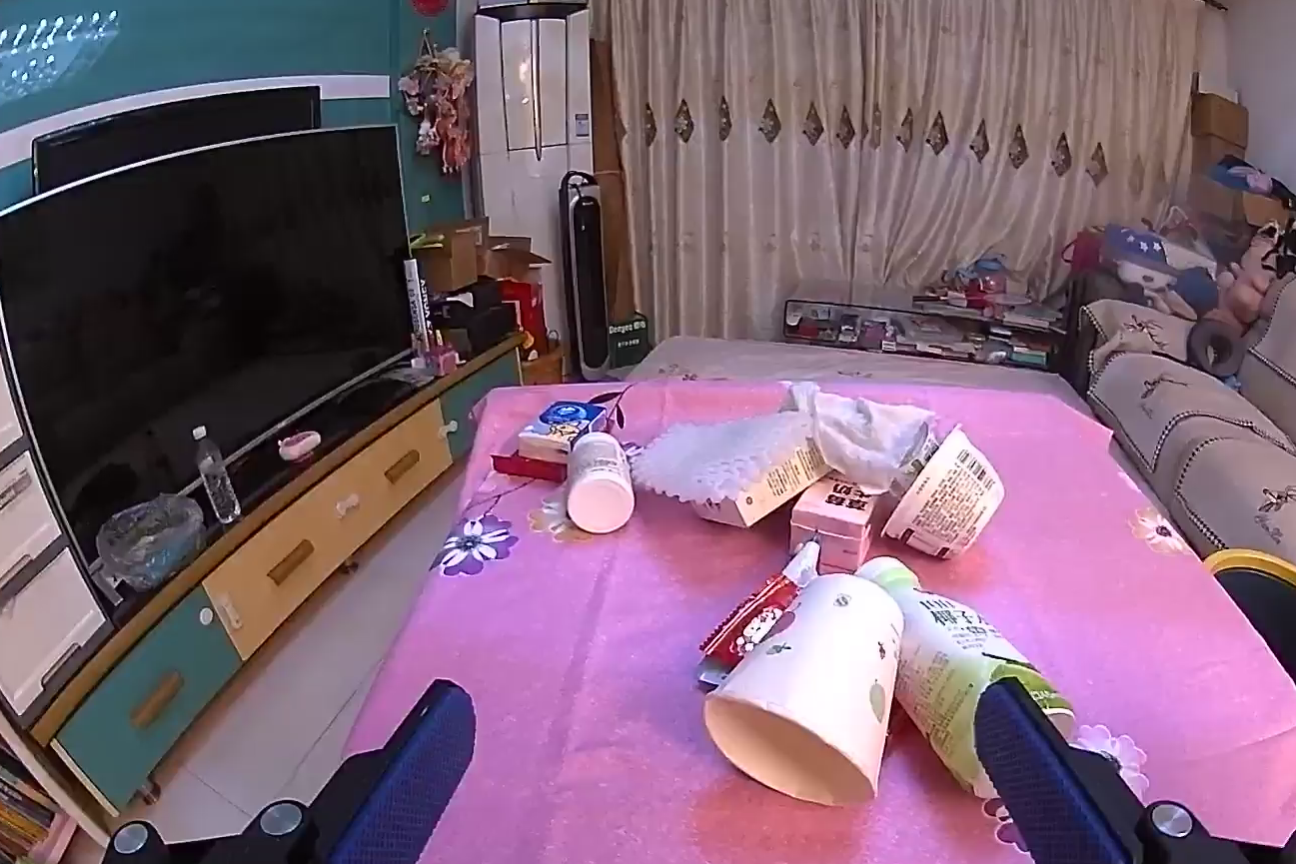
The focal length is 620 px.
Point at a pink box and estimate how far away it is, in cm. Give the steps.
Location: (832, 522)
Edge pixels: (790, 515), (872, 535)
Size in pixels = sqrt((872 - 790)^2 + (535 - 515)^2) = 84 px
Real size ≈ 5.5 cm
Depth = focal length * real size / size in pixels = 620 * 5.5 / 84 = 40.6 cm
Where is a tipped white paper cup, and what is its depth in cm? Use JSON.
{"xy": [802, 692], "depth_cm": 22.6}
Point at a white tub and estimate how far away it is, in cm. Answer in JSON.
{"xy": [947, 497], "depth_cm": 36.3}
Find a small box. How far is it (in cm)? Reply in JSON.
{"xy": [563, 428], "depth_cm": 51.8}
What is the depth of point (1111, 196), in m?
2.16
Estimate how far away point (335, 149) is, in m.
1.35
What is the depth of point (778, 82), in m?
2.31
